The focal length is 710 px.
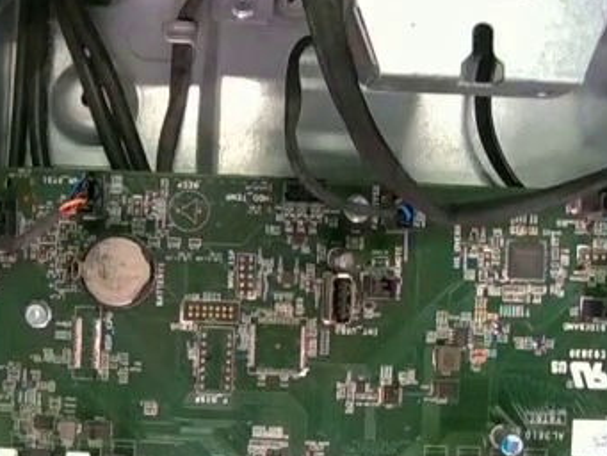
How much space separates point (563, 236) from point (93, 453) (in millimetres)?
156

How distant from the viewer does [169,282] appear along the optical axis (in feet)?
0.684

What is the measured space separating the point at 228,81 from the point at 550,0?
0.113 metres

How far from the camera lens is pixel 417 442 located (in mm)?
214

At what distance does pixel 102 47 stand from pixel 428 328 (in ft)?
0.435

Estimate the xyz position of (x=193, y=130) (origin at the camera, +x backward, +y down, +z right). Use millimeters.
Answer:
(-226, -31, -36)

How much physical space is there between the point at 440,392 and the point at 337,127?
0.088 meters

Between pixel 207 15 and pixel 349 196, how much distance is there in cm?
7.5

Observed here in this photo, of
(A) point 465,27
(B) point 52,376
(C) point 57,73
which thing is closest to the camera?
(A) point 465,27

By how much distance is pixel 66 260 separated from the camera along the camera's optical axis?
0.204 m

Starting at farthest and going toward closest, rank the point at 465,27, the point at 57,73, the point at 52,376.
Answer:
the point at 57,73 > the point at 52,376 > the point at 465,27

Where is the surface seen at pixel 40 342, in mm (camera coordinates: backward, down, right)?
(-203, 34, -79)

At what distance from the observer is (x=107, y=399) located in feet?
0.670

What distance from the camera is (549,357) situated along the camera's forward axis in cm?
22.0

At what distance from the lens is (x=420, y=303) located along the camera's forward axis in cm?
21.7

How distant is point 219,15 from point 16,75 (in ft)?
0.222

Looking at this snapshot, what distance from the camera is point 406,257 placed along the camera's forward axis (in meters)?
0.217

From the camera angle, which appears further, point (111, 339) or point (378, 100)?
point (378, 100)

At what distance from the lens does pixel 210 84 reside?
0.746 ft

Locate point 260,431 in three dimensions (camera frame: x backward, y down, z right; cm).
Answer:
(-20.9, 6.1, -1.3)

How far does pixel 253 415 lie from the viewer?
209 mm

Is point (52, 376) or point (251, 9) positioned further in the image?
point (251, 9)
